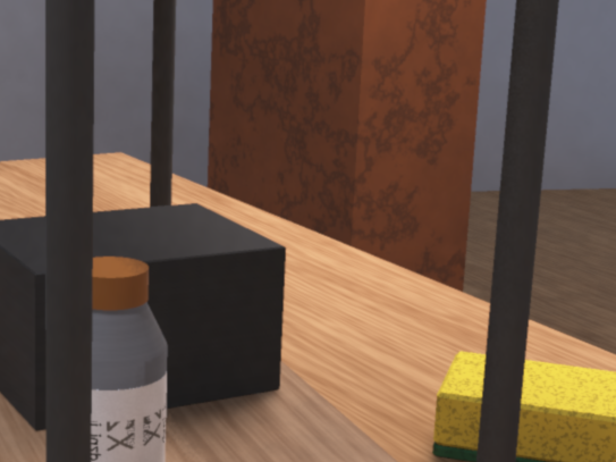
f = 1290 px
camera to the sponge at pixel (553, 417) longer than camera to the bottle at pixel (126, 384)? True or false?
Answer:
true
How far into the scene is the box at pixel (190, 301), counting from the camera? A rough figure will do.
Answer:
63 cm
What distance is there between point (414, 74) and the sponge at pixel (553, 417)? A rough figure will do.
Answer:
109 cm
